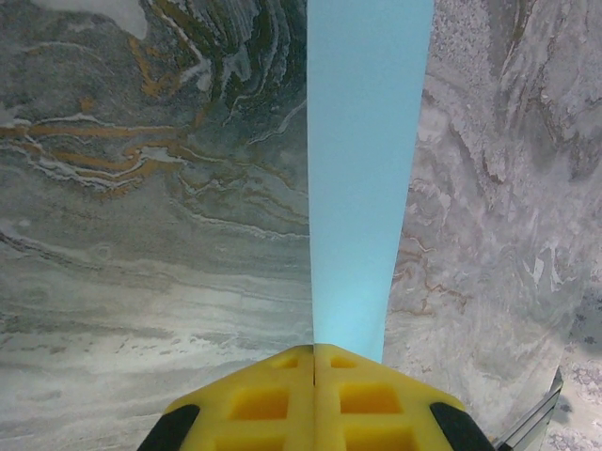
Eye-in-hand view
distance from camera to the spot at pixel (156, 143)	9.1 cm.
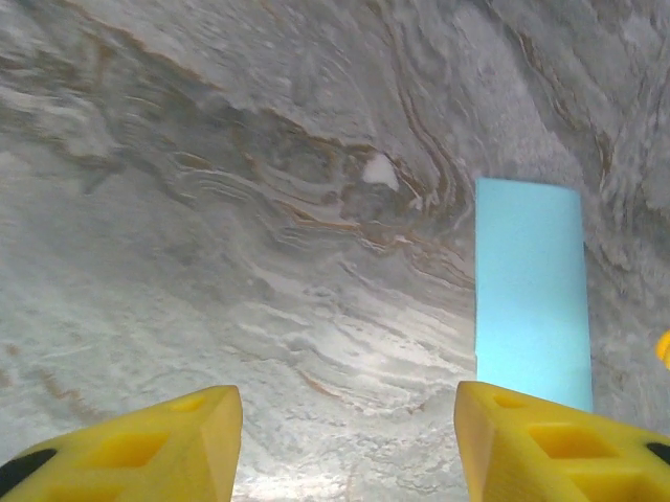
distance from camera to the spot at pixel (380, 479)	20.7 cm.
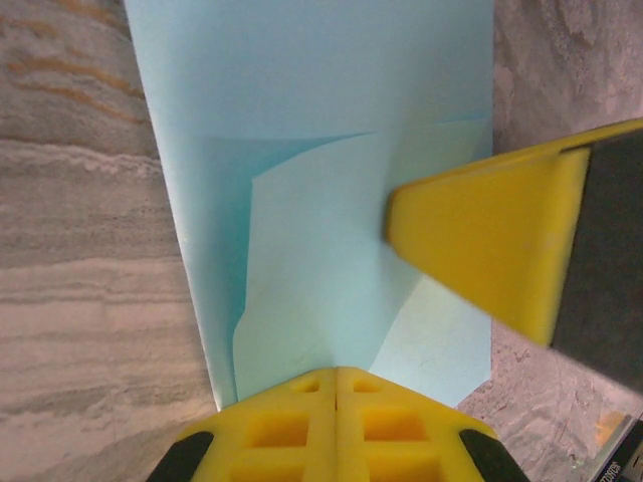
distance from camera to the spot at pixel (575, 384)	21.5 cm.
